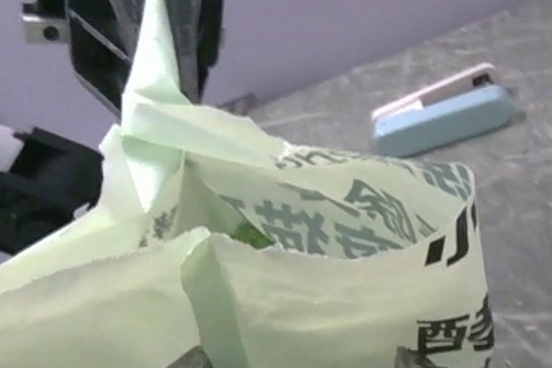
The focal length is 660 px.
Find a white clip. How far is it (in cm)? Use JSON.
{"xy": [478, 74], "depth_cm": 50.1}
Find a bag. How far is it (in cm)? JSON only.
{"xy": [255, 267], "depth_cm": 12.8}
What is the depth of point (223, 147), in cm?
15.0
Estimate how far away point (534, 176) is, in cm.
43.9
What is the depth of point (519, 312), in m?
0.370
